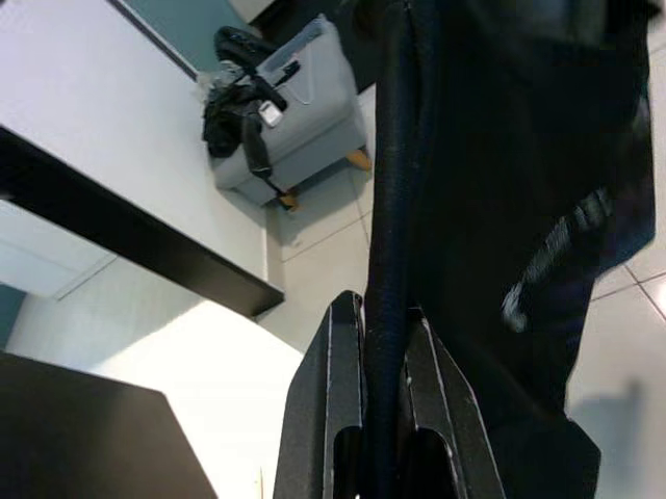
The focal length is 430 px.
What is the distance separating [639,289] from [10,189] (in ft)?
4.46

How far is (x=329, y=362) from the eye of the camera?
77mm

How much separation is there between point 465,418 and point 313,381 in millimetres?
26

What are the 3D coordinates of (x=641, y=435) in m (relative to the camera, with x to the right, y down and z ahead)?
(0.568, 0.347, 0.776)

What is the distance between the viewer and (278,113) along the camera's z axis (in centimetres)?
123.5

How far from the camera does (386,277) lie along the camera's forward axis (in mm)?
81

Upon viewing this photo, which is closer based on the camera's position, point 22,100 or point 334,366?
point 334,366

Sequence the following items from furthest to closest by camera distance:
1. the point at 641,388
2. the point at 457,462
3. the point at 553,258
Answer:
1. the point at 641,388
2. the point at 553,258
3. the point at 457,462

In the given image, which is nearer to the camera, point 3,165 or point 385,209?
point 385,209

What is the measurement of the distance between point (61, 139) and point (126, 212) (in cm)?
20.6

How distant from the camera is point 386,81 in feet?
0.30

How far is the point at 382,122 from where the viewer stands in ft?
0.30

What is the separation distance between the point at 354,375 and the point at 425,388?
0.01m

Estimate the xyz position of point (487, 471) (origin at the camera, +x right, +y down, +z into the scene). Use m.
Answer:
(0.023, 0.034, 0.064)

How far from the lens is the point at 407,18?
0.311 feet

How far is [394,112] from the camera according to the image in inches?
3.51

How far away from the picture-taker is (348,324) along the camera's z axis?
8.7 centimetres

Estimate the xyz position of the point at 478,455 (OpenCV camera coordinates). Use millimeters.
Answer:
(22, 32, 65)

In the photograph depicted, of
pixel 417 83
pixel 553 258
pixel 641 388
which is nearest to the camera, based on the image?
pixel 417 83

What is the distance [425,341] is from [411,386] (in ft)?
0.04

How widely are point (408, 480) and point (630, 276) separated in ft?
3.36

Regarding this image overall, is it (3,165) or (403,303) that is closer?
(403,303)

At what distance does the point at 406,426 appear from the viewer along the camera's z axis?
71mm
